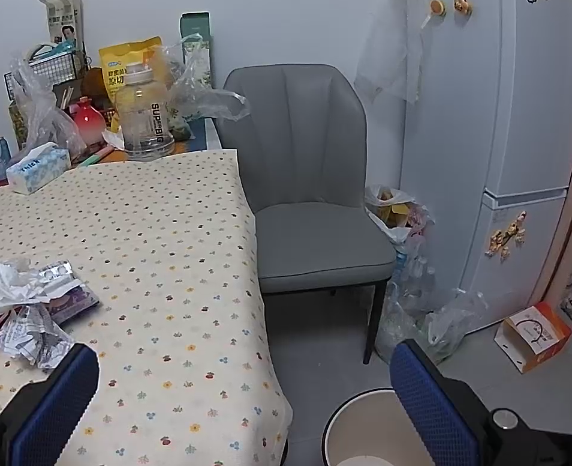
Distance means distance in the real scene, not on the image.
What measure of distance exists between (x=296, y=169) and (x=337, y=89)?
302mm

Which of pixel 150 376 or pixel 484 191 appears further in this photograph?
pixel 484 191

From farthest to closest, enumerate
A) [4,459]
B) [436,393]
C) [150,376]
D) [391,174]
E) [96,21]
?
[391,174], [96,21], [150,376], [436,393], [4,459]

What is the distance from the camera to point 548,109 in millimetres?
849

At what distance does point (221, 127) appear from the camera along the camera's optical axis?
3.526 ft

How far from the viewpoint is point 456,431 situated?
0.071 m

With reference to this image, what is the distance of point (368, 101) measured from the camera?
1.311 metres

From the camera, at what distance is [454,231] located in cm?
117.1

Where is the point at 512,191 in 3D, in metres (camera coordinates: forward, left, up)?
(0.958, -0.689, 0.126)

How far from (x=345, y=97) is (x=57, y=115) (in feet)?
2.842

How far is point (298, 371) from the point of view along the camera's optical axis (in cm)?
116.3

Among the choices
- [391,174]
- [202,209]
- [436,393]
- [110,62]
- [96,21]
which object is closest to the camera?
[436,393]

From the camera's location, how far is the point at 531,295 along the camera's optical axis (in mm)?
1248

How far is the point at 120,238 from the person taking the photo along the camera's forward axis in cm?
49.3

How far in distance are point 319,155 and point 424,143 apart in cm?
40.4

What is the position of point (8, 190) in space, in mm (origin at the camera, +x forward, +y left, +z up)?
(690, 654, 105)

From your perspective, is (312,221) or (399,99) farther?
(399,99)

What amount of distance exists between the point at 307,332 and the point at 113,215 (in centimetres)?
92.1

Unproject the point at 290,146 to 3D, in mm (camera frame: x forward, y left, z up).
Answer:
(1189, -18, 284)

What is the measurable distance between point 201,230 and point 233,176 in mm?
216

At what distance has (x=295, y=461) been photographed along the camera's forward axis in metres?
0.883

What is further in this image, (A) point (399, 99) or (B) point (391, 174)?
(B) point (391, 174)

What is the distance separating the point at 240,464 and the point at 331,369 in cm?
100.4
